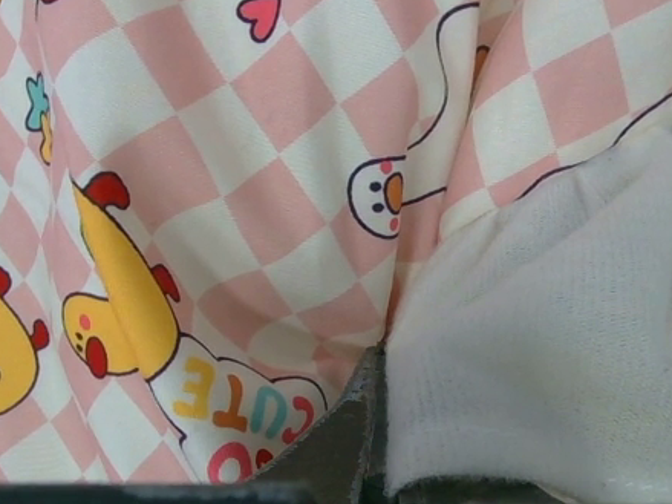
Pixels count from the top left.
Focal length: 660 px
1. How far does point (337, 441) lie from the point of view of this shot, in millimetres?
~92 millimetres
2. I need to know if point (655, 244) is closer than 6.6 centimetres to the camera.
no
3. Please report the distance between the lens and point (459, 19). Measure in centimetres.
~12.5 centimetres
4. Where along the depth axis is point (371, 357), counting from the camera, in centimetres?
~13.7 centimetres
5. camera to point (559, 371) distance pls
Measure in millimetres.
~110 millimetres
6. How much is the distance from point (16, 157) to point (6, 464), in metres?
~0.085 metres
